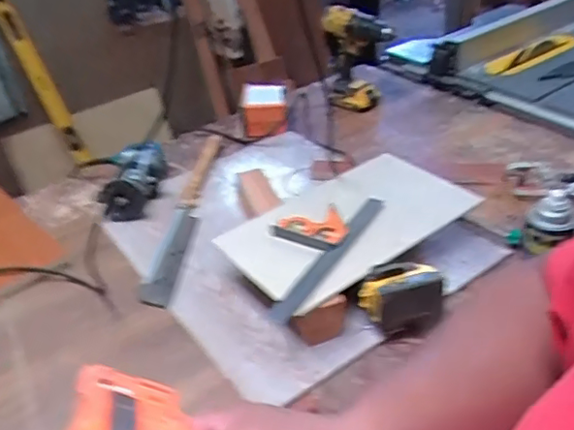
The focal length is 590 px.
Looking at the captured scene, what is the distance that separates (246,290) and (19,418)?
0.351 meters

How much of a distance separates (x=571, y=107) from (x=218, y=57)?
5.130ft

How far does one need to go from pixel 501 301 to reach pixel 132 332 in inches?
23.52

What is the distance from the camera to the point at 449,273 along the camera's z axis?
88.9 centimetres

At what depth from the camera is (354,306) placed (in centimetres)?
80.9

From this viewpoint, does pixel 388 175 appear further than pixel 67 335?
Yes

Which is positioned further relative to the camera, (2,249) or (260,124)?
(260,124)

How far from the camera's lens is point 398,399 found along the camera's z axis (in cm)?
36.0

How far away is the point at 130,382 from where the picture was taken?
0.368 metres

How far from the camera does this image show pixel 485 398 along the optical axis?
14.42 inches

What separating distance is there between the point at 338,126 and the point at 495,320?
3.182ft

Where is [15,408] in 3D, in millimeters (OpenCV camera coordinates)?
(-346, 247, 761)

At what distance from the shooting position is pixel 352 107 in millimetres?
1404

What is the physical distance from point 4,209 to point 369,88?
0.826 metres

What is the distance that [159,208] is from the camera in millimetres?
1124

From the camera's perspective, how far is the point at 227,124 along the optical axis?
1.365 metres

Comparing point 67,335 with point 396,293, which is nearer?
point 396,293

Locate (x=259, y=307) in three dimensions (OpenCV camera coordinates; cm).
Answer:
(-4.1, 13.9, 88.5)

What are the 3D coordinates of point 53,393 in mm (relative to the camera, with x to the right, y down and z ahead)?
(-298, 229, 760)

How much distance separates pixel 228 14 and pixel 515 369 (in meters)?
2.255

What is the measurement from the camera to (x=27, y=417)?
0.743 meters

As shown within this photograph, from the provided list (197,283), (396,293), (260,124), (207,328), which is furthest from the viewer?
(260,124)

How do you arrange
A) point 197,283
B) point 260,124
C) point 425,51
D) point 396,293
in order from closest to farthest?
point 396,293
point 197,283
point 260,124
point 425,51
